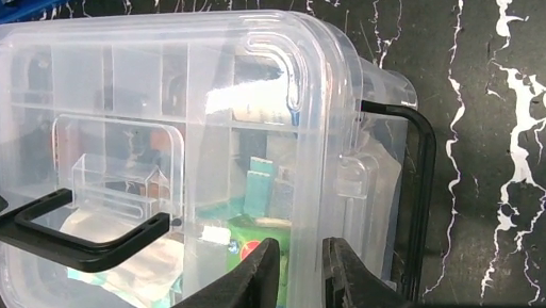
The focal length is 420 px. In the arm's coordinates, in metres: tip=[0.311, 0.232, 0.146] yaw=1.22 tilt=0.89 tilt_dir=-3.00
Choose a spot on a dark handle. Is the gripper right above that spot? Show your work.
Dark handle: pixel (14, 228)
Going straight down, the gripper lands at: (304, 243)
Offset right in the picture ~ -0.121 m
Offset up in the picture ~ -0.001 m
Picture right, in the arm's axes = (cos(yaw), sin(yaw)) = (cos(1.22), sin(1.22)) = (0.344, 0.939)
Picture up, in the arm's axes = (-sin(yaw), cos(yaw)) = (-0.939, 0.344)
Move = offset right * picture right + offset up * picture up = -0.121 * (0.344, 0.939) + (-0.001) * (-0.939, 0.344) = (-0.041, -0.114) m
Goal = tip + move = (0.311, 0.232) + (-0.041, -0.114) = (0.270, 0.118) m
Distance to move = sqrt((-0.041)**2 + (-0.114)**2) = 0.121 m
Lined up (within 0.02 m)? 0.121 >= 0.02, so no
